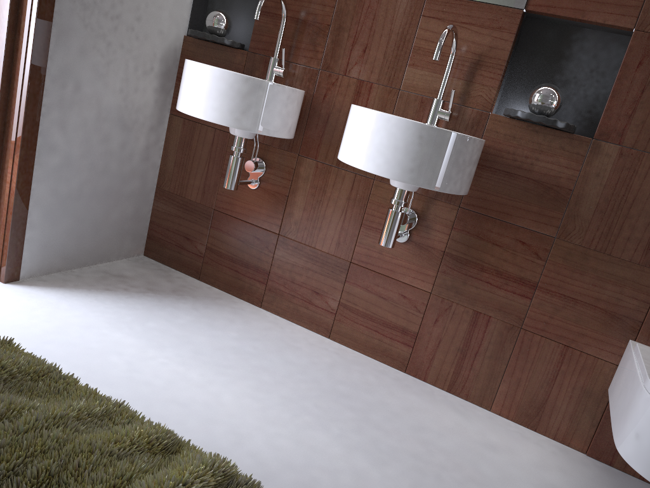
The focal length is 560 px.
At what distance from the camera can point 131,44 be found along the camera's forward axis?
2.04 meters

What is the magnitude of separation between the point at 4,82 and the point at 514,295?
1.75 metres

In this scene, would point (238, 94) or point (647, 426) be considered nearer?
point (647, 426)

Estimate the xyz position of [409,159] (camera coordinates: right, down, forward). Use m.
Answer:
(0.23, -0.23, 1.53)

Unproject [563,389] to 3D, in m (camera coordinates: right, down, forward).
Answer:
(0.77, 0.47, 1.82)

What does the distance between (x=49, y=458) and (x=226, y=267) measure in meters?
1.84

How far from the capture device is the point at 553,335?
5.94 ft

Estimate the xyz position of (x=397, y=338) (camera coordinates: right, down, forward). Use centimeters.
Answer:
(26, 34, 204)

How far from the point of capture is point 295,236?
2.16 m

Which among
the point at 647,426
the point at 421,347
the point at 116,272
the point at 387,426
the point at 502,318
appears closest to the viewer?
the point at 647,426

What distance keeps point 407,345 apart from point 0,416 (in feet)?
5.34

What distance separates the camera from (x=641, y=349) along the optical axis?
5.11 ft

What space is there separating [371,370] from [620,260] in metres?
0.88

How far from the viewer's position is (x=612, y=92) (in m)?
1.66

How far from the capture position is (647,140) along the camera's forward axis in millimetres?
1634

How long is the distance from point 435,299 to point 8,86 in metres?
1.55

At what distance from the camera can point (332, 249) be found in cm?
210

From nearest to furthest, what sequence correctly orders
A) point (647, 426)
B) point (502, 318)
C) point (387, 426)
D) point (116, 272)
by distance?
1. point (647, 426)
2. point (387, 426)
3. point (502, 318)
4. point (116, 272)

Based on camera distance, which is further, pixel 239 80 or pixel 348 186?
pixel 348 186

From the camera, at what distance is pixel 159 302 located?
2085mm

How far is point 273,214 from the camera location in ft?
7.19

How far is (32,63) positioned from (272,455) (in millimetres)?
1364

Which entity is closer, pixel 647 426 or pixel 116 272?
pixel 647 426
